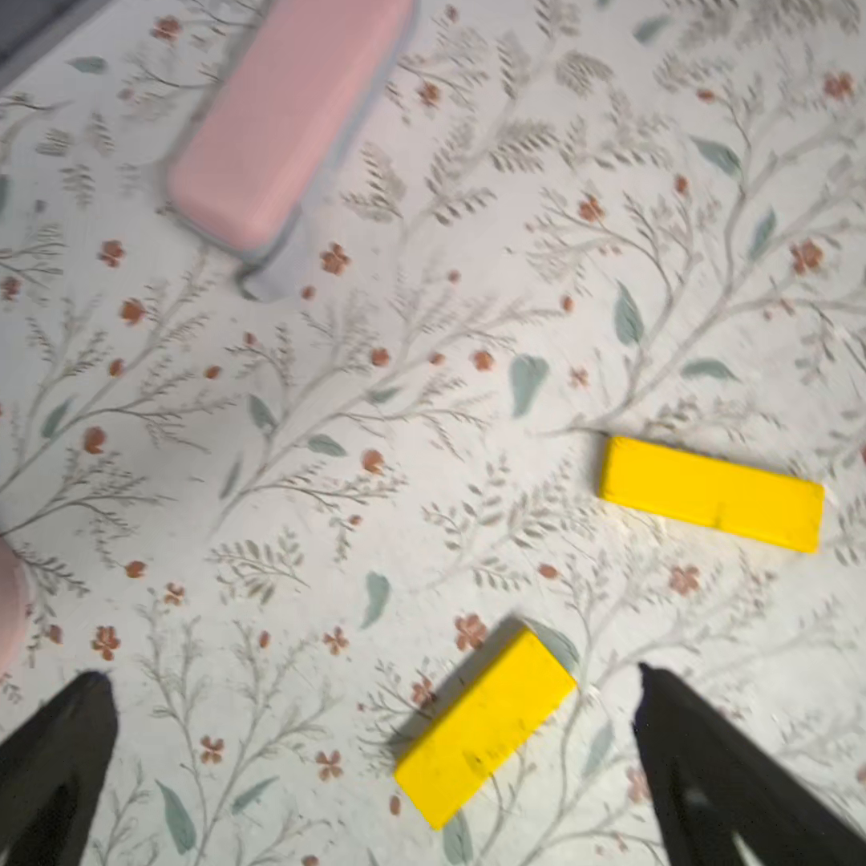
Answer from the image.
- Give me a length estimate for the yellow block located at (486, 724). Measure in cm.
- 8.8 centimetres
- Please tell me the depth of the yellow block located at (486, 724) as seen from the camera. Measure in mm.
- 242 millimetres
